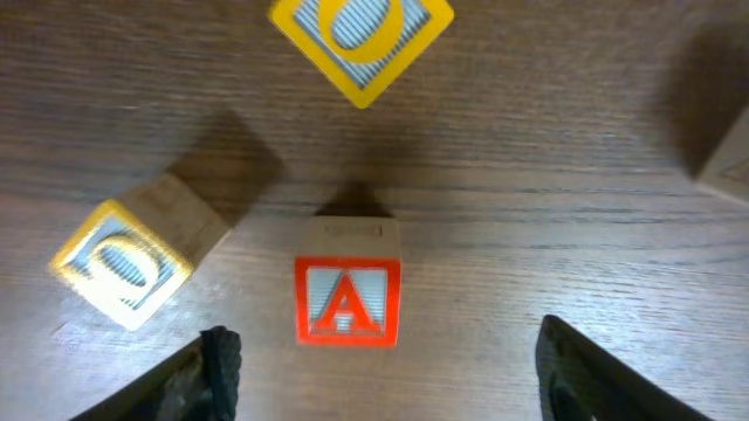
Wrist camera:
Q: What's the distance from my viewpoint to the block @ (134, 253)?
A: 10.4 centimeters
Q: Determine the physical width of the block @ (134, 253).
A: 3.0 centimeters
